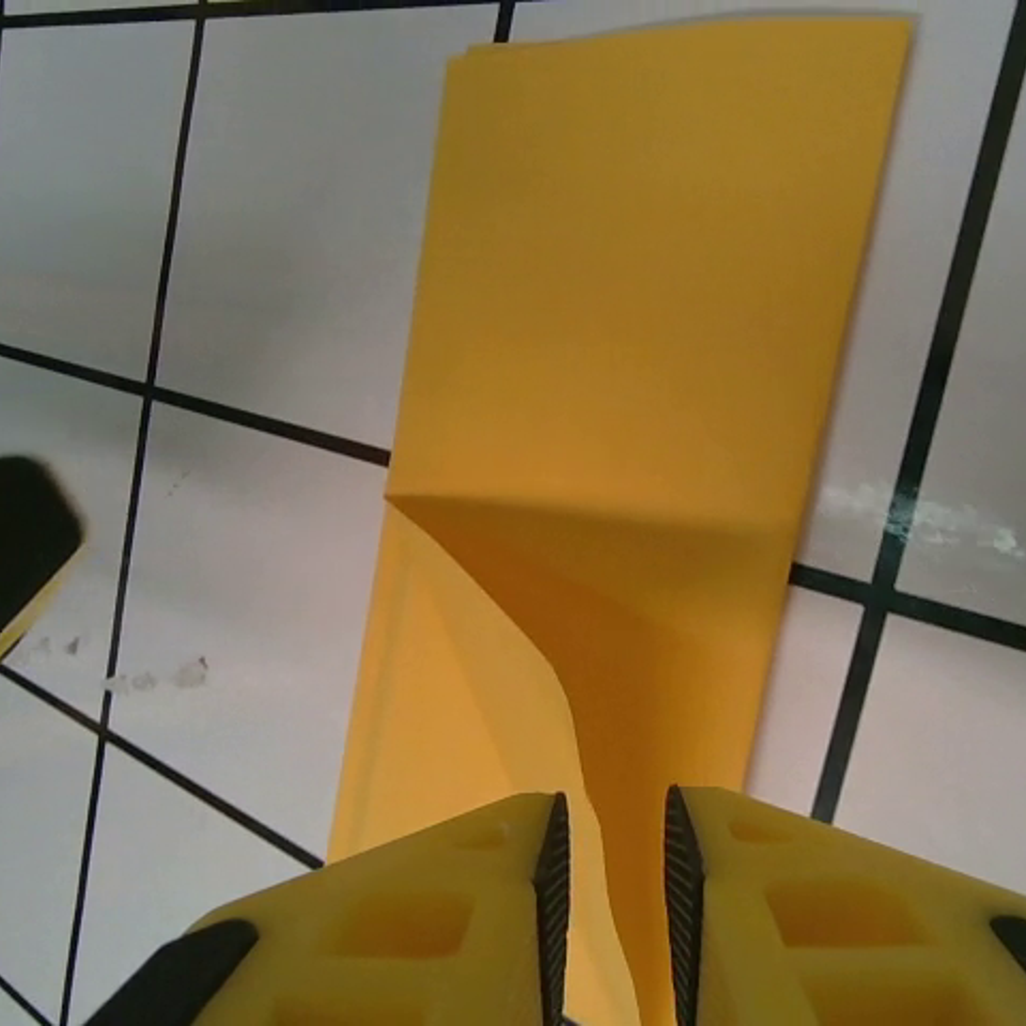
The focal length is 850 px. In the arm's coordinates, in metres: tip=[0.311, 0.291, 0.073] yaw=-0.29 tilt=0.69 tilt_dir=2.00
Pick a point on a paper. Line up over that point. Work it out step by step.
Paper: pixel (646, 229)
Going straight down, the gripper lands at: (787, 728)
Gap right in the image ≈ -0.023 m
Gap up in the image ≈ 0.092 m
Image right, in the arm's axes = (cos(yaw), sin(yaw)) = (cos(-0.29), sin(-0.29)) = (0.958, -0.286)
Image up, in the arm's axes = (-sin(yaw), cos(yaw)) = (0.286, 0.958)
Move = gap right × image right + gap up × image up = -0.023 × (0.958, -0.286) + 0.092 × (0.286, 0.958) = (0.004, 0.095) m
New position = tip + move = (0.311, 0.291) + (0.004, 0.095) = (0.315, 0.386) m
Distance to move = √(0.004² + 0.095²) = 0.095 m
Lined up already (within 0.02 m)? 0.095 ≥ 0.02, so no
